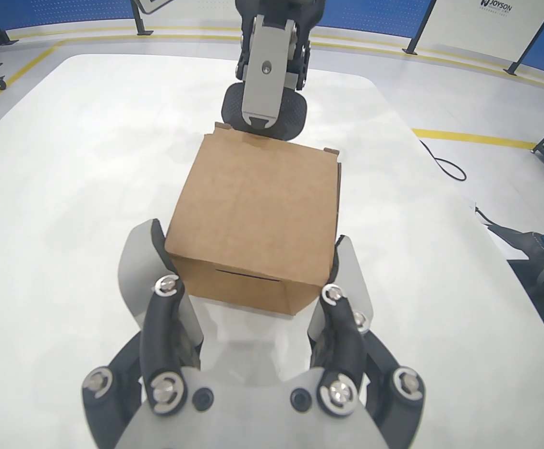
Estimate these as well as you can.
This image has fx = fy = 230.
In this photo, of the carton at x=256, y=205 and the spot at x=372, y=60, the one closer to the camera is the carton at x=256, y=205.
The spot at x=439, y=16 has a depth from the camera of 253.3 cm.
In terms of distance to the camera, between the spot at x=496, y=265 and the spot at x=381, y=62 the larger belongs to the spot at x=381, y=62.
